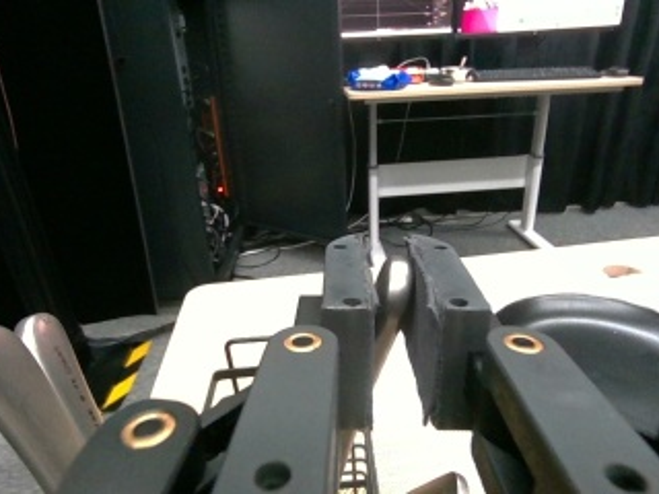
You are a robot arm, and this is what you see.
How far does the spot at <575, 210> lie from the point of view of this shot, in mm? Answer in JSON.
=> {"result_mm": 2317}
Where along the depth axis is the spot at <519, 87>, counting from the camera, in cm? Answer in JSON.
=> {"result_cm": 140.7}
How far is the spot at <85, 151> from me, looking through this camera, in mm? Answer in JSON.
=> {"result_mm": 1179}
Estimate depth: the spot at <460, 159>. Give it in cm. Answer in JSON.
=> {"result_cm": 192.8}
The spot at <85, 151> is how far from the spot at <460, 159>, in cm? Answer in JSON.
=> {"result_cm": 142.5}
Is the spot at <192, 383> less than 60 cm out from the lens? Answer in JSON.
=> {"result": true}
